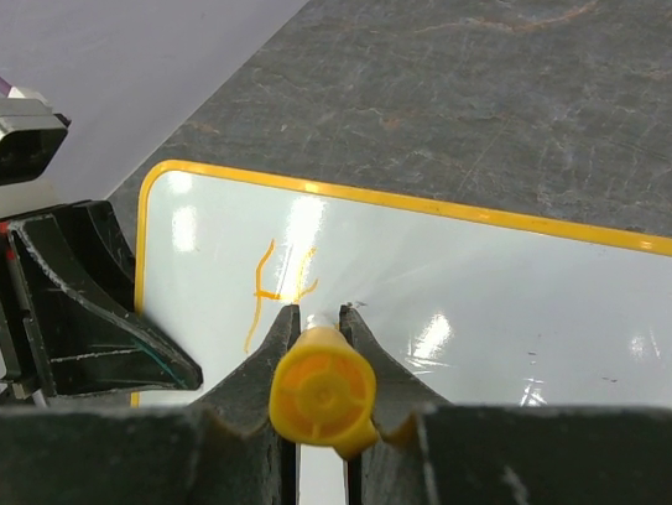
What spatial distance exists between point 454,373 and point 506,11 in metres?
0.442

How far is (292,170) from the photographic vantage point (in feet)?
1.647

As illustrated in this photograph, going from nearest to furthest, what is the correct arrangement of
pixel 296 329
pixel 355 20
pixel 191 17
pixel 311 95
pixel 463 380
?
pixel 296 329 → pixel 463 380 → pixel 311 95 → pixel 355 20 → pixel 191 17

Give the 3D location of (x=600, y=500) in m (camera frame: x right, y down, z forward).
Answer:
(0.017, 0.016, 0.031)

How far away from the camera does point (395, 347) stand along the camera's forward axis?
20.6 cm

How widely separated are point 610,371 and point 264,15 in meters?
0.662

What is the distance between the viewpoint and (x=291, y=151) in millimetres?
516

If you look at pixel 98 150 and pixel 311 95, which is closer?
pixel 311 95

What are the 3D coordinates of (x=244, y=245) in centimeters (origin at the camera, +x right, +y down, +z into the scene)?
(-4.5, -0.3, 23.6)

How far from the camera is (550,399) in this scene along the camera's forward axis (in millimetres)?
179

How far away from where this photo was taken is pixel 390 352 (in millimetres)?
207

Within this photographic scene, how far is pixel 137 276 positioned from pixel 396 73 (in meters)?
0.362

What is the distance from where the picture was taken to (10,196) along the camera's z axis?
0.259 m

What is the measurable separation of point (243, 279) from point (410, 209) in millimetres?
92

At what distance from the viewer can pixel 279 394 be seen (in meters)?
0.073

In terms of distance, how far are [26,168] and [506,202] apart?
334mm

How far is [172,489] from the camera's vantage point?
32 mm

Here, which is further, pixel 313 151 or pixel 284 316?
pixel 313 151

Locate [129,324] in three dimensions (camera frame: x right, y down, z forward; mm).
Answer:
(-110, 39, 254)

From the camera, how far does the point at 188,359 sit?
0.260m

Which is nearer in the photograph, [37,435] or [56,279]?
[37,435]

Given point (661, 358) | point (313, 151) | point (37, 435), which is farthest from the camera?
point (313, 151)

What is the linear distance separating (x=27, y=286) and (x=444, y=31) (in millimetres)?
464
